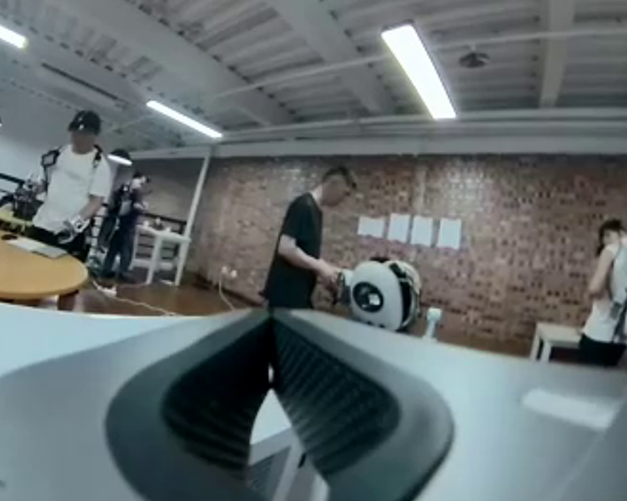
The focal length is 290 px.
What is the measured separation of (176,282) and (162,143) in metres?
2.479

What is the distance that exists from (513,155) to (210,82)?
3157mm

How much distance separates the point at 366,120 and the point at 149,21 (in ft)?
7.766

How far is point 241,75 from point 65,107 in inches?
130.24

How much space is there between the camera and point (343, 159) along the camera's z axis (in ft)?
11.232

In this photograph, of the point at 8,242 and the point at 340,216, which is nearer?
the point at 8,242

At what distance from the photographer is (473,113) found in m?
2.266

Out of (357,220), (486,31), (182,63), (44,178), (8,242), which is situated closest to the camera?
(8,242)

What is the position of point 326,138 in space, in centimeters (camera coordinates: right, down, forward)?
(20.0, -142.1, 350.7)

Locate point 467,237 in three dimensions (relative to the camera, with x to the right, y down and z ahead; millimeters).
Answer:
(1468, -75, 2690)

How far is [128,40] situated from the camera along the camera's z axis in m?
1.726

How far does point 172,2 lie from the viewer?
5.270 ft

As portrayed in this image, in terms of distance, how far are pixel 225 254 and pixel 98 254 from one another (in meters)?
1.798

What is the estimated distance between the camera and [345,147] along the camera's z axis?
3385 millimetres

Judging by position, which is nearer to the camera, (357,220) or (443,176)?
(443,176)

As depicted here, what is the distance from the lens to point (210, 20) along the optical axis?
1833mm

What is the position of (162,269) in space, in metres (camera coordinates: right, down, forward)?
(-2.314, 0.385, 4.200)

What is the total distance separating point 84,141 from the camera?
1.276 metres

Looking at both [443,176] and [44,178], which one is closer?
[44,178]

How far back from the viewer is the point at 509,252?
8.200ft

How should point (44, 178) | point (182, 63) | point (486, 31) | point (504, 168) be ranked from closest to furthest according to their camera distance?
point (44, 178)
point (486, 31)
point (182, 63)
point (504, 168)

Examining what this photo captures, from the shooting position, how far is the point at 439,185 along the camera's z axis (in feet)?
9.355

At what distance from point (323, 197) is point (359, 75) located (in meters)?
1.375
